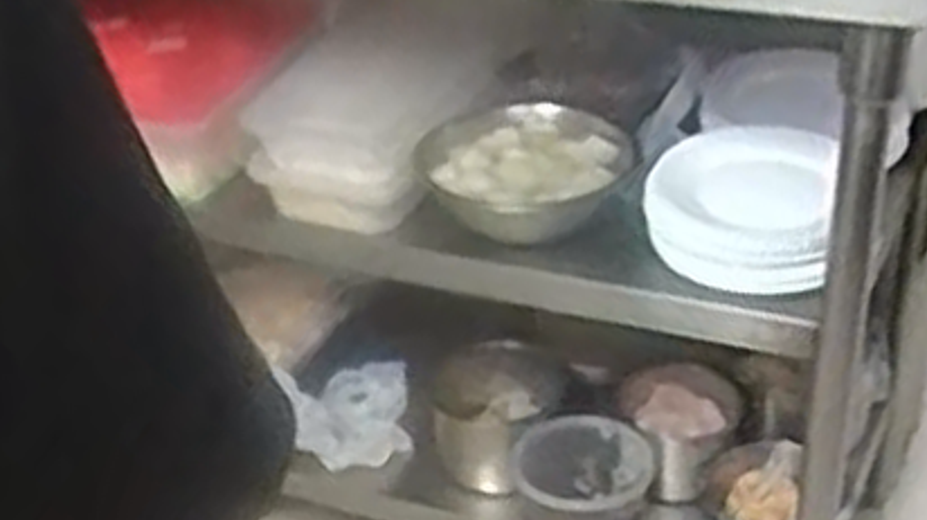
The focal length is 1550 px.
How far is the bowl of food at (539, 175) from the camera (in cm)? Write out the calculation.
Opposite edges: (418, 168), (633, 168)
Real size ~ 21.3 cm
Size in pixels = 633 - 418 = 215 px
Distance = focal length * real size / size in pixels = 1550 * 21.3 / 215 = 153.6 cm
